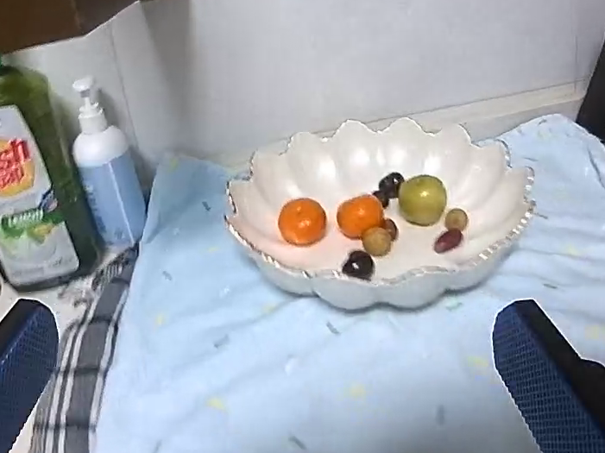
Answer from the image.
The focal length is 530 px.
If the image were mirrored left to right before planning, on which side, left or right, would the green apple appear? left
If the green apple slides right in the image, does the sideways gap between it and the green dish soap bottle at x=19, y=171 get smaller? no
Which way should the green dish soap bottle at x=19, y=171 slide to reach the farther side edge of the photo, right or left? right
